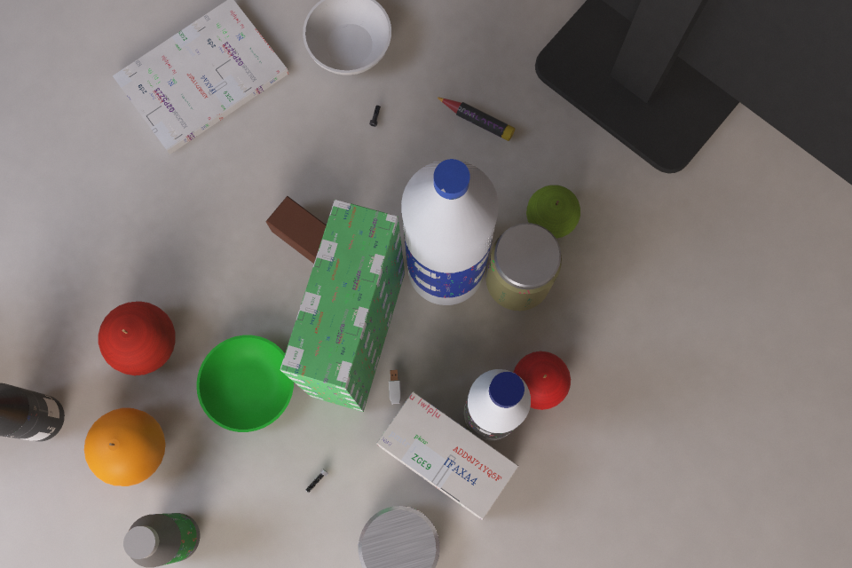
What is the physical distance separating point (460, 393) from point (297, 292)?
217mm

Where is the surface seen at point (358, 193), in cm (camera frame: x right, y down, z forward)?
(-7.8, -10.5, 109.6)

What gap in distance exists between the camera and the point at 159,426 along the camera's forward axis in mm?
1000

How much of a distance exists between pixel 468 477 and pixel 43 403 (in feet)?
1.48

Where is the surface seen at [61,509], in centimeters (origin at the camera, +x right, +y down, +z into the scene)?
(-39.4, 24.4, 101.8)

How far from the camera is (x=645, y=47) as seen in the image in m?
1.01

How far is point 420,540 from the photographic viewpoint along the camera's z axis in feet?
3.20

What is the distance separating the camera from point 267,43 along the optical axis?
114.0 cm

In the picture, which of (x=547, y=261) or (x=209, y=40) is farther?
(x=209, y=40)

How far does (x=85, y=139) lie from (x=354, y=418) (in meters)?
0.46

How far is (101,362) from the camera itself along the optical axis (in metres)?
1.05

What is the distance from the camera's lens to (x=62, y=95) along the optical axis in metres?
1.13

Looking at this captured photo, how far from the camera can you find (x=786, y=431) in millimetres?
1031

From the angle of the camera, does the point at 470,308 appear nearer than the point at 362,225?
No

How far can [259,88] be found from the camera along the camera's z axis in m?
1.11

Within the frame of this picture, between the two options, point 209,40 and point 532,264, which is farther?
point 209,40

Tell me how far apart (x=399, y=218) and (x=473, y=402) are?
0.28 meters

